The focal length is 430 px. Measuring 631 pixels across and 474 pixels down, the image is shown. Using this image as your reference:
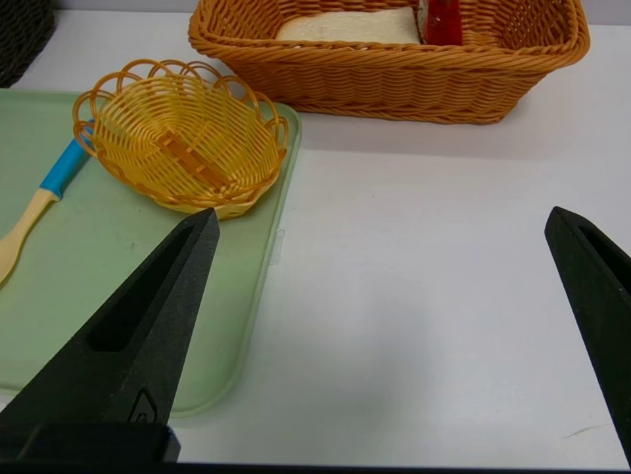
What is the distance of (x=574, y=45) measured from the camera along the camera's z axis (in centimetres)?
27.7

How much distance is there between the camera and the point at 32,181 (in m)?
0.37

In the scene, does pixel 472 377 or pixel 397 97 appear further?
pixel 397 97

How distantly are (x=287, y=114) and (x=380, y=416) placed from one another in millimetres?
259

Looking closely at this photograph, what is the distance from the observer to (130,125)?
365mm

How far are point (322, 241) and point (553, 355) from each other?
0.551 ft

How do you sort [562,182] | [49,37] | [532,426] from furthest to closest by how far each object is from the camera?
[49,37] → [562,182] → [532,426]

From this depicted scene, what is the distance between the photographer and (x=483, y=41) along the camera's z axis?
40.8 cm

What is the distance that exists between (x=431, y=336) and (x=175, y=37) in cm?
42.3

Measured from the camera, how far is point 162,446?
61 mm

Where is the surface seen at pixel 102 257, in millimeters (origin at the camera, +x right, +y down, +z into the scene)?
(-155, 15, 321)

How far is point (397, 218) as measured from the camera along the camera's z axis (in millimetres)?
319

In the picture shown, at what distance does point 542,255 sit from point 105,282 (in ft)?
1.01

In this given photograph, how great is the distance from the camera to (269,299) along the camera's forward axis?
29.0 cm

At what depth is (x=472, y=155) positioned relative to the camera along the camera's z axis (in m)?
0.35

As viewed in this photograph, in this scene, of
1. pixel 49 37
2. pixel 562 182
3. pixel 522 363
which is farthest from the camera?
pixel 49 37

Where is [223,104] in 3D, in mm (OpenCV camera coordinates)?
(-72, -106, 348)

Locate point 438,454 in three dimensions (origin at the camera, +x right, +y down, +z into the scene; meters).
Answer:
(0.067, 0.117, 0.225)

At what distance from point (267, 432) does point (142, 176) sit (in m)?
0.21

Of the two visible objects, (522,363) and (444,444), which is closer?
(444,444)

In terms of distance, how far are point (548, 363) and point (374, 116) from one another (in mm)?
241

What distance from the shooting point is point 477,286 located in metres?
0.28

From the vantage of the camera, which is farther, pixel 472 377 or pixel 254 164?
pixel 254 164
